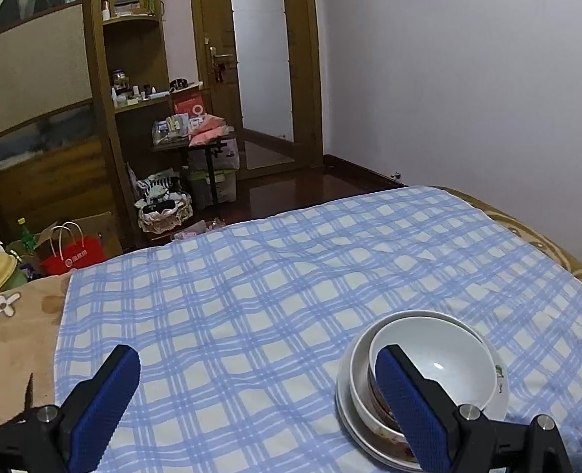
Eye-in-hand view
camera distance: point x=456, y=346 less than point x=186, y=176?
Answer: yes
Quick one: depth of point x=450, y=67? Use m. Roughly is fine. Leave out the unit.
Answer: 1.28
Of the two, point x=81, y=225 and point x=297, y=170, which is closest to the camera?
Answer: point x=81, y=225
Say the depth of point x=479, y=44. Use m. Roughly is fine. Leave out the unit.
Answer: 1.07
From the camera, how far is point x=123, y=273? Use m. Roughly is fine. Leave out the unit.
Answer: 0.48
